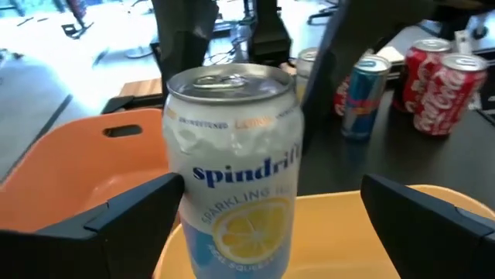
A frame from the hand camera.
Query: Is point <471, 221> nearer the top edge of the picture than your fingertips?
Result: no
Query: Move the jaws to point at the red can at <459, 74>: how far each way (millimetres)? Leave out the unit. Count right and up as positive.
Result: (285, 25)
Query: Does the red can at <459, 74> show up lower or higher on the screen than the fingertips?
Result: higher
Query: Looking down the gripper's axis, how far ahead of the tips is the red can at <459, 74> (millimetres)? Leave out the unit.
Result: 265
